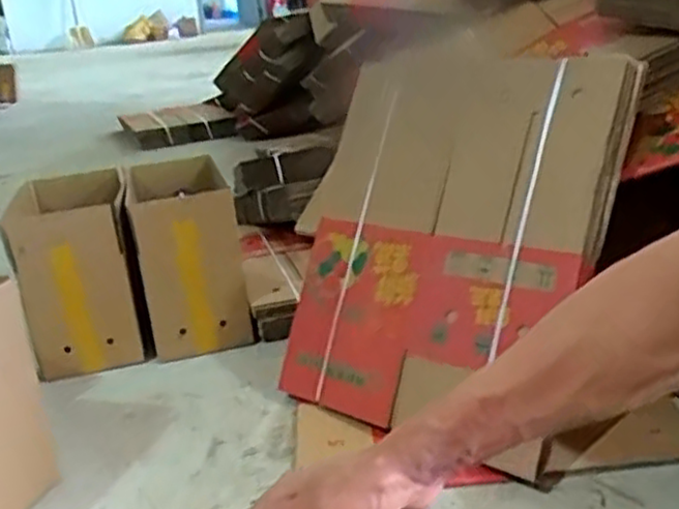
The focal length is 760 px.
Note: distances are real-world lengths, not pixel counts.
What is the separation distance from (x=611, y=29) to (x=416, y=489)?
113.1cm

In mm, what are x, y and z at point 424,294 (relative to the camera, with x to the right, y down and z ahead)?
(139, 65, 1234)

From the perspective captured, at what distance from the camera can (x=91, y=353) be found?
5.255ft

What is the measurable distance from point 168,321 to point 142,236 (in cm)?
22.5

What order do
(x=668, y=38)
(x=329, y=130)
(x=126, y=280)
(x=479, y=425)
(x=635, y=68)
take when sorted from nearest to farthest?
(x=479, y=425) < (x=635, y=68) < (x=668, y=38) < (x=126, y=280) < (x=329, y=130)

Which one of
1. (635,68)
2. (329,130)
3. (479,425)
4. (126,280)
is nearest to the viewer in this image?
(479,425)

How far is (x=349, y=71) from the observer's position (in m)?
2.647

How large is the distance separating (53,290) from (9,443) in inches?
13.01

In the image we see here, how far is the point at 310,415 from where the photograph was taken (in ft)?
4.156

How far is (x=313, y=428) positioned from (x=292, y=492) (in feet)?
2.384

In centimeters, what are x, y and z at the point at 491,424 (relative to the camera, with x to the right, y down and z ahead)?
(10.0, 11.2, 49.9)

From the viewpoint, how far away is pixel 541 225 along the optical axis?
110.7 cm

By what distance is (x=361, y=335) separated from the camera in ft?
4.175

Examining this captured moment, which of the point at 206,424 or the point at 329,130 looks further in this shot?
the point at 329,130

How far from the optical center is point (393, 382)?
125.8 centimetres

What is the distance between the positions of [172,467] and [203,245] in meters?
0.552

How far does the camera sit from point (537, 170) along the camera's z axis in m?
1.125

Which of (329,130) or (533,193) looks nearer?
(533,193)

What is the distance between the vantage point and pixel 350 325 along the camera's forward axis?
128.8 cm

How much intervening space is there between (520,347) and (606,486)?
2.119ft

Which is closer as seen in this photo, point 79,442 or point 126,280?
point 79,442

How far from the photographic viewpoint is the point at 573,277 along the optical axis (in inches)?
42.28

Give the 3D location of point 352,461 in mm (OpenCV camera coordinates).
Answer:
(9, 142, 521)
